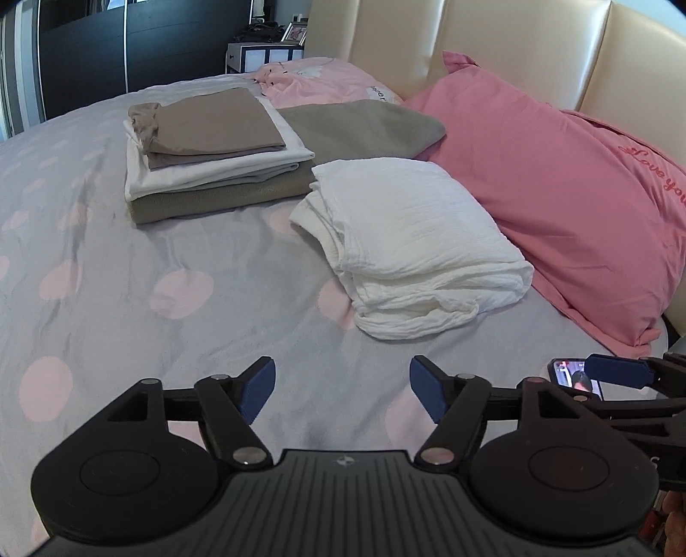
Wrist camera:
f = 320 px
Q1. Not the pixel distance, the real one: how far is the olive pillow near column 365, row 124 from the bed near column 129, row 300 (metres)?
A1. The direct distance between the olive pillow near column 365, row 124 and the bed near column 129, row 300 works out to 0.459m.

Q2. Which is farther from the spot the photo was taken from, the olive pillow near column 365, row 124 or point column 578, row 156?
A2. Between the olive pillow near column 365, row 124 and point column 578, row 156, the one lying at greater depth is the olive pillow near column 365, row 124.

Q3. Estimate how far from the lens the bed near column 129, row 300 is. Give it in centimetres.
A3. The distance between the lens and the bed near column 129, row 300 is 27.6cm.

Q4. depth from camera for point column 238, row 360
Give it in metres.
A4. The estimated depth of point column 238, row 360 from the camera is 0.253m.

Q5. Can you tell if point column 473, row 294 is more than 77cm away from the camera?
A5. no

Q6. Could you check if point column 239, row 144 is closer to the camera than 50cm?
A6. yes

